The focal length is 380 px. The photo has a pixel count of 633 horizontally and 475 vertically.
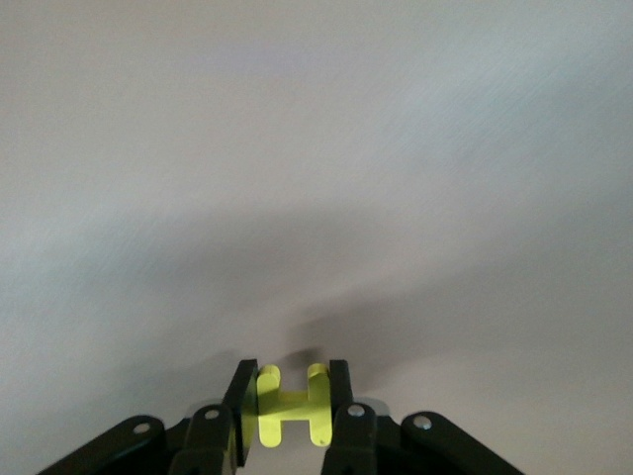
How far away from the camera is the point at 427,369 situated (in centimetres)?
18.5

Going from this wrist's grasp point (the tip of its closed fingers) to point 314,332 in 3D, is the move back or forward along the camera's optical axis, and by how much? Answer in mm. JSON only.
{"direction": "forward", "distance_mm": 20}

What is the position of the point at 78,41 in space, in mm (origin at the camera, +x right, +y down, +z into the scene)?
(-108, -89, 171)

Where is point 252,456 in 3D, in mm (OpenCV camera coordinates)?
(-33, 110, 192)

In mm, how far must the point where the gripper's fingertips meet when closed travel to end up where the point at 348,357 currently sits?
33

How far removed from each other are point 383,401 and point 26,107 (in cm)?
21.8

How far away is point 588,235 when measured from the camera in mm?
176

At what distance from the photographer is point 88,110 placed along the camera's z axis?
174 millimetres

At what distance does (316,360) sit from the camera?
185 mm

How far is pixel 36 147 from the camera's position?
0.581ft

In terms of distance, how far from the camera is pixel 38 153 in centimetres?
17.7

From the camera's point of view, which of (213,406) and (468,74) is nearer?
(213,406)

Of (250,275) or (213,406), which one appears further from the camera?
(250,275)

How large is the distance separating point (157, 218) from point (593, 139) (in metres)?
0.203

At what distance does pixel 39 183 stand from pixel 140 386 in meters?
0.109

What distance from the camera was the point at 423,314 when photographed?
182mm

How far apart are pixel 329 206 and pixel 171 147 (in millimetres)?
78

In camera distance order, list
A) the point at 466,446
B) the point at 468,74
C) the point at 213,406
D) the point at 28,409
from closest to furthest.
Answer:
the point at 466,446
the point at 213,406
the point at 468,74
the point at 28,409

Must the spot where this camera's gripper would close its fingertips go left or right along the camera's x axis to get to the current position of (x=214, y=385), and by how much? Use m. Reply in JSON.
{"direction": "left", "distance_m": 0.041}

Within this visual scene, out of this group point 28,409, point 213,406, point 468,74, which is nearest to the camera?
point 213,406

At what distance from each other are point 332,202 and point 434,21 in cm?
9.1

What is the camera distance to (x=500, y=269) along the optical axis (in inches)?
7.02

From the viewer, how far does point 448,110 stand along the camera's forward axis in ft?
0.561

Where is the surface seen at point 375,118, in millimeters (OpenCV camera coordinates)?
(26, -54, 172)

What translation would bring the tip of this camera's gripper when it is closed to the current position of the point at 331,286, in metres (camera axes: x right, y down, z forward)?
(0.017, -0.037, 0.017)

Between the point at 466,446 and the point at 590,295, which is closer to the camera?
the point at 466,446

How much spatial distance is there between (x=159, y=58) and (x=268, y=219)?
8.7 cm
